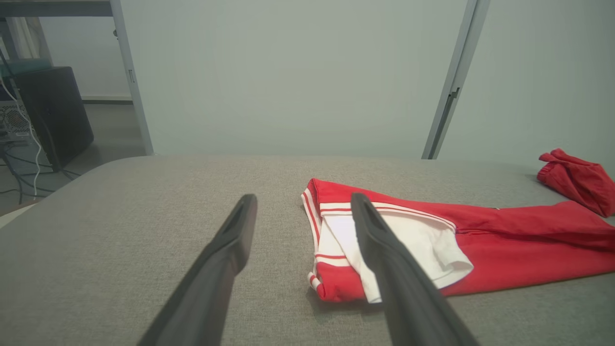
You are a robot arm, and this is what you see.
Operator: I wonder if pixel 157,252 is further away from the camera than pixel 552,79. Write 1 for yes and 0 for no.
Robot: 0
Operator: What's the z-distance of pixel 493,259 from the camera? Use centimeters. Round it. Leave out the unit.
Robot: 26
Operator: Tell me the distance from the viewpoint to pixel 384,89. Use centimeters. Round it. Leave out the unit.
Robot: 75
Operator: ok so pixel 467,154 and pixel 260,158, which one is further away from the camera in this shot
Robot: pixel 467,154
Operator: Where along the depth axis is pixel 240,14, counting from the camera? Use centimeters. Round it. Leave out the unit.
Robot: 62
